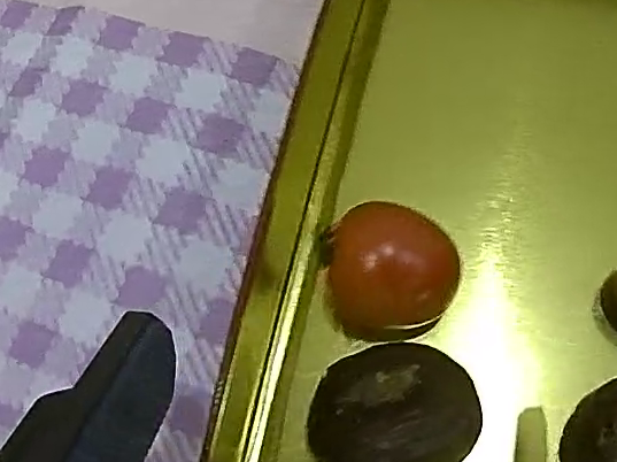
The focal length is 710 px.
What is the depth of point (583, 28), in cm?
23.6
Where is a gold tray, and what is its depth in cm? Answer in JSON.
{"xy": [580, 32], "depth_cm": 23.4}
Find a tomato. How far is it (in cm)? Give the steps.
Position in the image: (395, 266)
Edges: (328, 270), (460, 270)
Size in the image = 460 - 328 = 132 px
True size: about 3.3 cm
Distance = focal length * true size / size in the image = 710 * 3.3 / 132 = 17.8 cm
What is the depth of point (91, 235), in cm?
19.3
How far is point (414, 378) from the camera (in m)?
0.155
